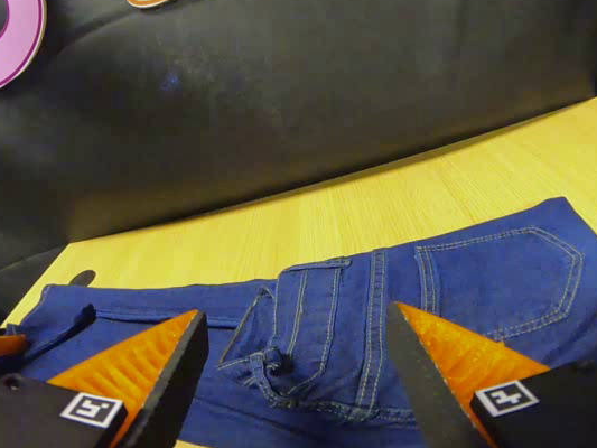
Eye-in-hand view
### Compute the norm of the vector from the spot at (187,179) to the spot at (7,201). In centimeters, please. Answer in a sentence.
It's about 39.8cm.

### is the spot at (187,179) further away than 26cm from cam
yes

### Please compare the spot at (509,61) and the spot at (33,190) and say which is nearer to the camera. Answer in a sentence.
It looks like the spot at (509,61) is nearer.

### Say how far the spot at (429,112) is from the spot at (308,7). In centimeters, please. Answer in a sentence.
That's roughly 22.9cm.

### What distance separates the spot at (429,112) from the camera in centimeters? Tell me briefly.
44.7cm.

